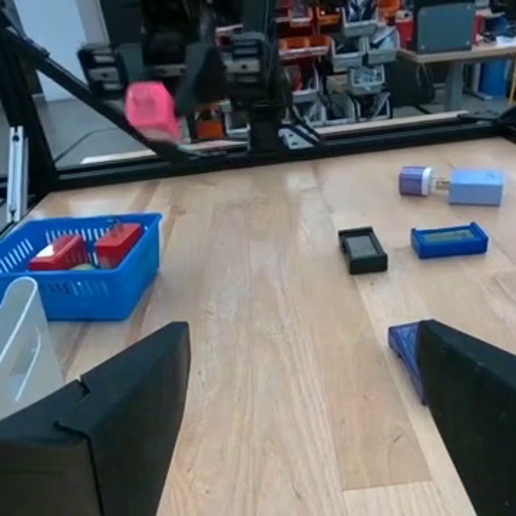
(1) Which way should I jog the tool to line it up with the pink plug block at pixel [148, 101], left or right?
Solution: Going by the photo, left.
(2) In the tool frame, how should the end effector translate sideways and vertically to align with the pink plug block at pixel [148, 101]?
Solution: Go 10.2 centimeters to the left and 4.3 centimeters up.
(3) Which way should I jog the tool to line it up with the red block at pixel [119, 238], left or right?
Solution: Going by the photo, left.
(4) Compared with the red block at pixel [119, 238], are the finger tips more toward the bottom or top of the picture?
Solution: The finger tips are closer to the bottom edge than the red block at pixel [119, 238].
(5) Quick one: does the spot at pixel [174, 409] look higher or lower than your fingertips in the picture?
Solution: In the picture, the spot at pixel [174, 409] appears lower than the fingertips.
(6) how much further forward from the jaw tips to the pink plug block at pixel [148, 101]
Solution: I'd say 30.7 centimeters.
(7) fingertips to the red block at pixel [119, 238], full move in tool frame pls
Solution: Using the gripper's own axes, the move from the fingertips to the red block at pixel [119, 238] is 13.4 centimeters to the left, 7.1 centimeters down and 29.3 centimeters forward.
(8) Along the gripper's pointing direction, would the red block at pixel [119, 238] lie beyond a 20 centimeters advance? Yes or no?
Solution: yes
